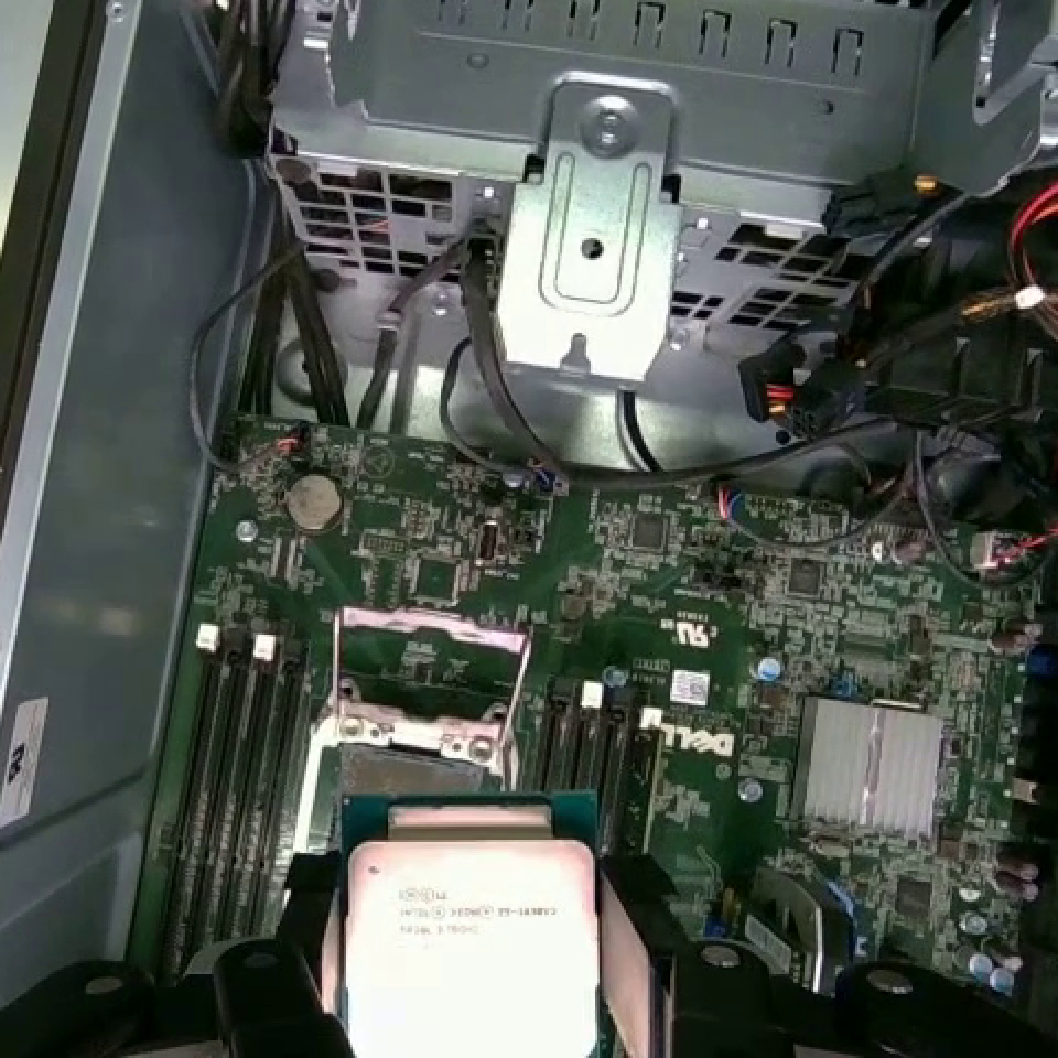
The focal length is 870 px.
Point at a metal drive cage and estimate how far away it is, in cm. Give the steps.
Pixel: (594, 223)
Opposite edges: (283, 191), (988, 191)
Span in pixels = 988 - 283 = 705 px
Physical span ≈ 19.5 cm
Depth = focal length × physical span / span in pixels = 870 × 19.5 / 705 = 24.1 cm
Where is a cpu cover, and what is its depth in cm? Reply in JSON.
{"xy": [430, 664], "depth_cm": 31.8}
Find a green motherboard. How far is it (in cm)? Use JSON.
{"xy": [693, 596], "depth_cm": 31.7}
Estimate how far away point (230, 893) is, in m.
0.312
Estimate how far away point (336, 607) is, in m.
0.322
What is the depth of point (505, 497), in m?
0.323
